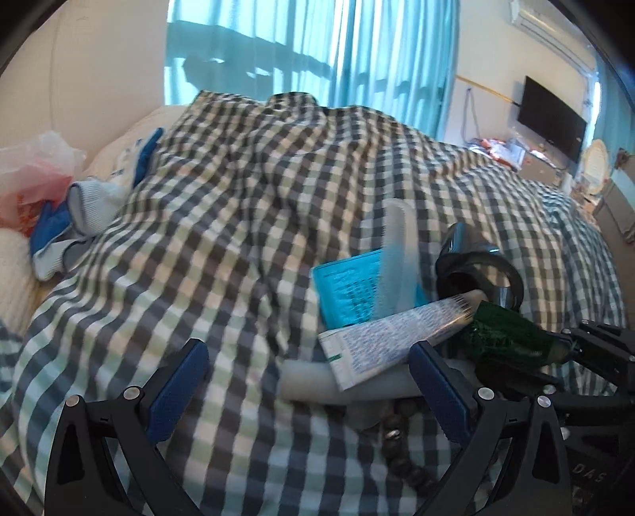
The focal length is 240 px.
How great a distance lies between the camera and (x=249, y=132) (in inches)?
8.37

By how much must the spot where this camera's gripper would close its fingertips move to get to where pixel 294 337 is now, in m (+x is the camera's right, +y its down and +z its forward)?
(-0.007, 0.003, 0.007)

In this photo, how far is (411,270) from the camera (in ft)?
0.51

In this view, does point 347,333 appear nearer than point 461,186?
Yes

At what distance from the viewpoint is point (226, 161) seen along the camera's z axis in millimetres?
209

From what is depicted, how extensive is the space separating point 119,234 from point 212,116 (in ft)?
0.57

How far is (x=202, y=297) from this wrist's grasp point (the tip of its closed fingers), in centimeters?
6.5

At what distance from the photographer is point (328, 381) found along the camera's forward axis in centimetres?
11.1

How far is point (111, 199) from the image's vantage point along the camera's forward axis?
0.18 meters

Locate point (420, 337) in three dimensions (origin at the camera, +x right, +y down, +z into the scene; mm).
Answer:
(58, 34, 115)

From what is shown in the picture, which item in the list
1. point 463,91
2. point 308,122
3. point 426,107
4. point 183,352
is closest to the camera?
point 183,352

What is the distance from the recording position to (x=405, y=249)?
16.5 centimetres

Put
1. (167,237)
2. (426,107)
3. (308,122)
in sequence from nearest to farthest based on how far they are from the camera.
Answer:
(167,237), (308,122), (426,107)

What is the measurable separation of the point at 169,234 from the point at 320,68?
183.3 centimetres

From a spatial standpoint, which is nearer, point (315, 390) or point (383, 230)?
point (315, 390)

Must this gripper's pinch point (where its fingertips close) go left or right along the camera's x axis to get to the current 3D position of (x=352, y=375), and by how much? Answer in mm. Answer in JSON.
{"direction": "right", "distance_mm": 21}

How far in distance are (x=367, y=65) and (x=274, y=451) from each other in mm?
2197

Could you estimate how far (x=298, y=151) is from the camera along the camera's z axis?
0.672 ft

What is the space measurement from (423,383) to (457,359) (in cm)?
5.1

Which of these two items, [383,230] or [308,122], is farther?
[308,122]

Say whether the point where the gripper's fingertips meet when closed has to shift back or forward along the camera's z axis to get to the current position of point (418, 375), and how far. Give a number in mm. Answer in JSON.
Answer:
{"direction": "back", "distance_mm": 37}

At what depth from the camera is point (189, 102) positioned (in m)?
0.59

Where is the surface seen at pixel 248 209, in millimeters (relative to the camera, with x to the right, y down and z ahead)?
(-47, -50, 187)

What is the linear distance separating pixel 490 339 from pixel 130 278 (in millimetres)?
200

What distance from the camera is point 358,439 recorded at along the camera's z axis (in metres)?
0.10

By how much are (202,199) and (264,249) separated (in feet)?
0.22

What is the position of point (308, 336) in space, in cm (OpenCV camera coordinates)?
(0.0, 3.7, 13.8)
